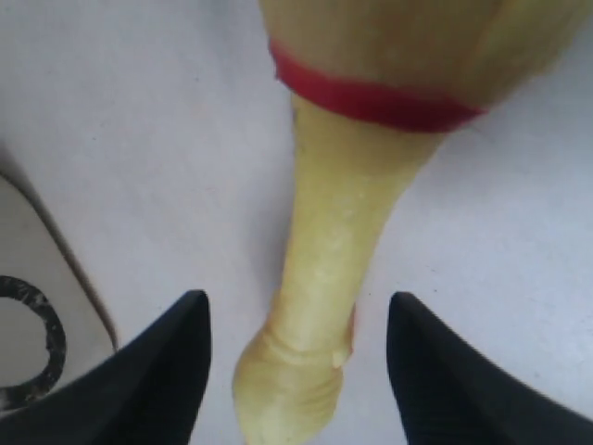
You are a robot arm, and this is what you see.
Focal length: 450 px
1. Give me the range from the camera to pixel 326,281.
12.8 cm
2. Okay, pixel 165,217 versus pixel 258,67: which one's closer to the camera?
pixel 258,67
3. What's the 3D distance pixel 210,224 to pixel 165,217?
2.4 cm
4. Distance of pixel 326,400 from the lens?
15.4 cm
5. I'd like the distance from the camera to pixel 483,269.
15.5 cm
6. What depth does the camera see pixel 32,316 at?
22.5 cm
